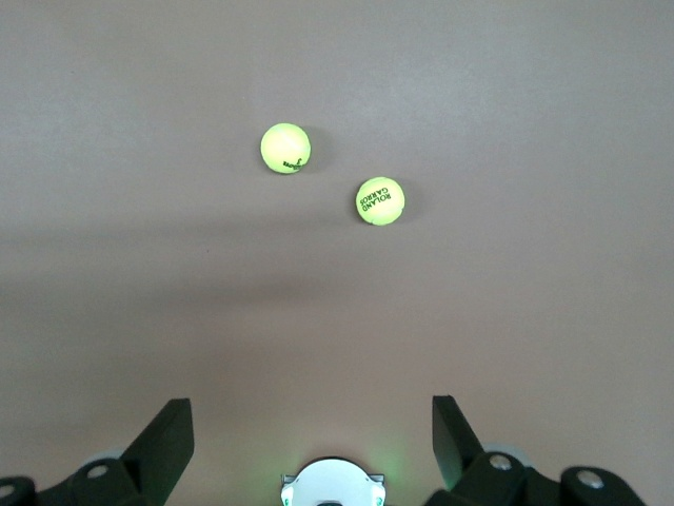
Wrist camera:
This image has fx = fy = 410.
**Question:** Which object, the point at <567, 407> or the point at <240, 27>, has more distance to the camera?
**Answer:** point at <567, 407>

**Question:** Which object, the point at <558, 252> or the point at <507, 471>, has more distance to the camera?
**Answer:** point at <558, 252>

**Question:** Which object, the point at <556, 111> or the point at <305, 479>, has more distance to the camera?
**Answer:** point at <305, 479>

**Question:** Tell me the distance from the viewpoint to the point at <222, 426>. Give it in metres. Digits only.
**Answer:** 0.720

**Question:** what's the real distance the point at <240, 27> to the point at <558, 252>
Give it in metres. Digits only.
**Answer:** 0.572

